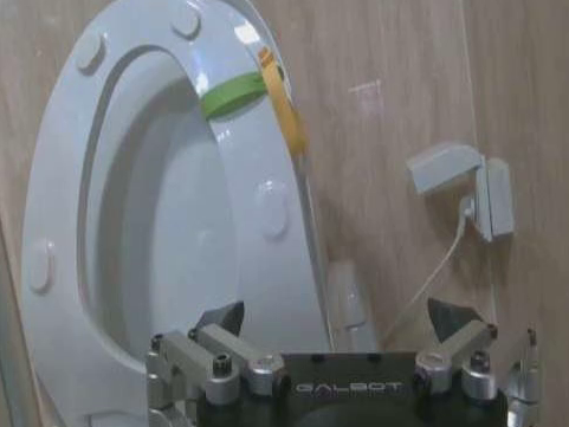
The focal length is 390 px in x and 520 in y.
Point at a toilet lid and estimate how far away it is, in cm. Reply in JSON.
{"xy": [166, 212], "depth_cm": 55.8}
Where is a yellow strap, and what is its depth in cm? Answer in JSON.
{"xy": [289, 118], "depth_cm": 44.5}
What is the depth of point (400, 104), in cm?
80.6
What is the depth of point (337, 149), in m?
0.82
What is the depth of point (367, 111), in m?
0.81
